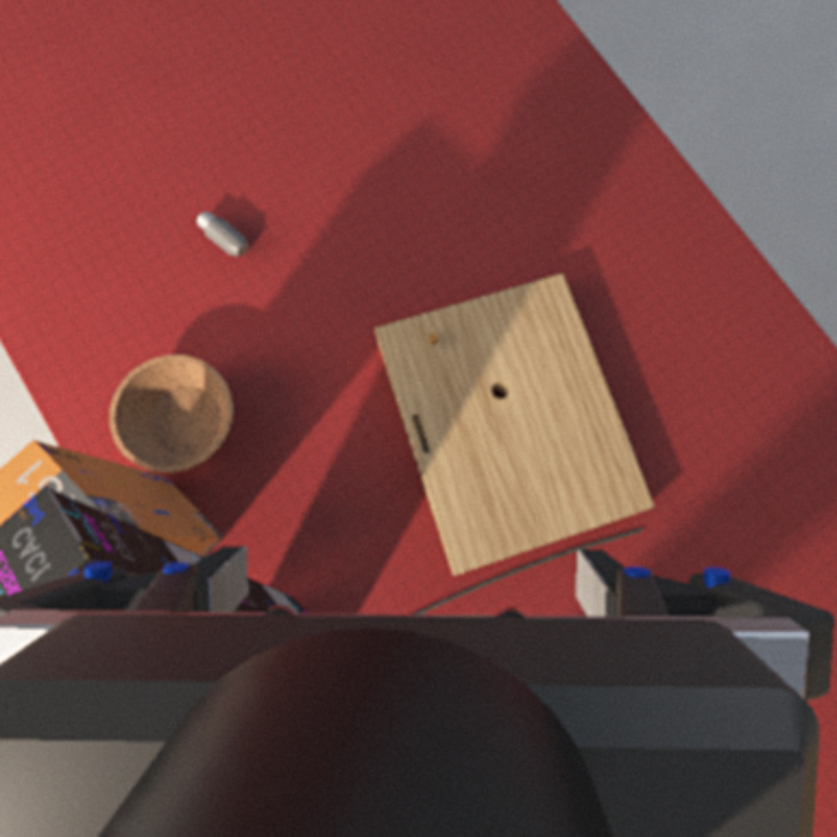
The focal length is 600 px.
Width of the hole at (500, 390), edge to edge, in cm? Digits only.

1.6

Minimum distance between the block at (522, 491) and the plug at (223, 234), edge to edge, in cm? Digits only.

14.1

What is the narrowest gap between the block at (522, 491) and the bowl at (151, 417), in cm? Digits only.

12.8

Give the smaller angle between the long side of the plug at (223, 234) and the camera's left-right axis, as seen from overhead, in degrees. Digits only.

40

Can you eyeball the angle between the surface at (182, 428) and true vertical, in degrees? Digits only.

90

